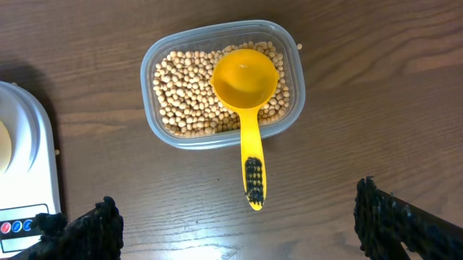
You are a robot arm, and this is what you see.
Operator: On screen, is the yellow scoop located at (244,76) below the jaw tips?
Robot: No.
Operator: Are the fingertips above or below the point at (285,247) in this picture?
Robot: The fingertips appear above the point at (285,247) in the picture.
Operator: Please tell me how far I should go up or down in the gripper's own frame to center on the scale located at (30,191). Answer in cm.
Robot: Move the gripper 11.7 cm down.
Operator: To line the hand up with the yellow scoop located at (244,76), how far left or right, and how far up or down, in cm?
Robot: Go 1.6 cm right and 1.9 cm up.
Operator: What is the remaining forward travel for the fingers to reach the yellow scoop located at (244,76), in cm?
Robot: About 17.8 cm, forward only.
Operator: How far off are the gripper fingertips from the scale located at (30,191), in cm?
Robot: Around 31.2 cm to the scale located at (30,191).
